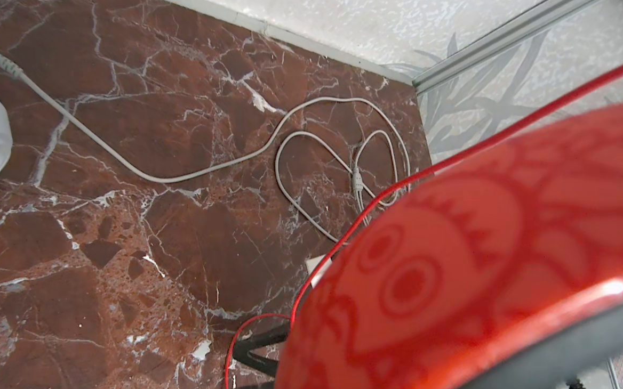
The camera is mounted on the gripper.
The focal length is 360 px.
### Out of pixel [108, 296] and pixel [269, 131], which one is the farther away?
pixel [269, 131]

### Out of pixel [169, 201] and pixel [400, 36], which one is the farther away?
pixel [400, 36]

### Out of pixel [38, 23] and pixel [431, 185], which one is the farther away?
pixel [38, 23]

